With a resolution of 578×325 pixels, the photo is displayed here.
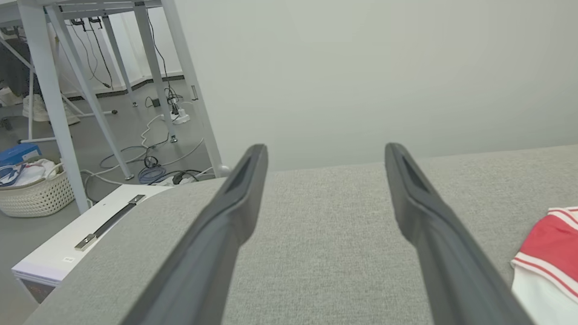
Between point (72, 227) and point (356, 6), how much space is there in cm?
85.7

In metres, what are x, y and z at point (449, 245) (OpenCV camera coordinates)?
(0.037, 0.019, 0.067)

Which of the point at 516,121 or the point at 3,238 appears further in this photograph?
the point at 3,238

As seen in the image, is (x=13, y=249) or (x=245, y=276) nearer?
(x=245, y=276)

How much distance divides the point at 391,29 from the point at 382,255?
1.471ft

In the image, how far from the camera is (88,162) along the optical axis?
1.618 metres

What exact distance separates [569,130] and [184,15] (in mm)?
880

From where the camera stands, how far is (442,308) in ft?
0.206

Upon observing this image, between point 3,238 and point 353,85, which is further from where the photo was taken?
point 3,238

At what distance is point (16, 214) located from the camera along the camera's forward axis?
122.1 cm

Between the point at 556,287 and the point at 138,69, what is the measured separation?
10.895ft

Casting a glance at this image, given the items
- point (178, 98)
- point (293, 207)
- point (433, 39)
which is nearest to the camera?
point (293, 207)

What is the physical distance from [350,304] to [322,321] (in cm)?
2.6

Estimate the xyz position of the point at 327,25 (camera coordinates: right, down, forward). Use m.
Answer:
(0.076, -0.272, 0.557)

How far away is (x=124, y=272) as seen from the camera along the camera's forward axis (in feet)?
1.148

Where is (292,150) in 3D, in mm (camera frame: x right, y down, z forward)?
(10, -31, 723)

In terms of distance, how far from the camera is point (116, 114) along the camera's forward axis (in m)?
2.388

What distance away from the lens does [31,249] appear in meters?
1.065

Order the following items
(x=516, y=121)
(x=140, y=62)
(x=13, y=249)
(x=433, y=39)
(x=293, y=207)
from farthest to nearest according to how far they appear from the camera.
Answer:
(x=140, y=62) > (x=13, y=249) > (x=516, y=121) > (x=433, y=39) > (x=293, y=207)

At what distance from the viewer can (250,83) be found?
0.647 meters

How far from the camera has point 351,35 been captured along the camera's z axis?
0.560 m

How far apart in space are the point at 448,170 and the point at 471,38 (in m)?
0.321

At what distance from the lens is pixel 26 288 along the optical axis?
740 millimetres
